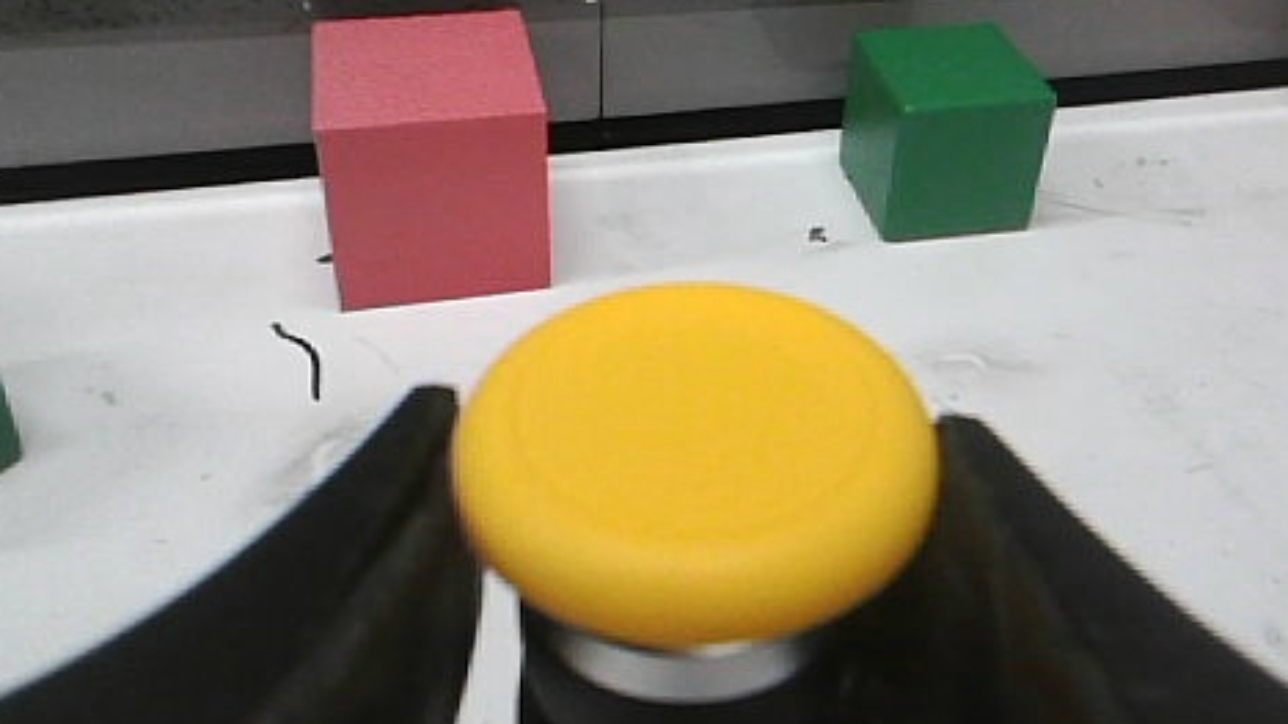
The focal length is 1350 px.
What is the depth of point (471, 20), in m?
0.395
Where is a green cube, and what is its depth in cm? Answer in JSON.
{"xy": [948, 114], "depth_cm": 39.2}
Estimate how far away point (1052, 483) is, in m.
0.333
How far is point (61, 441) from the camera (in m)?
0.330
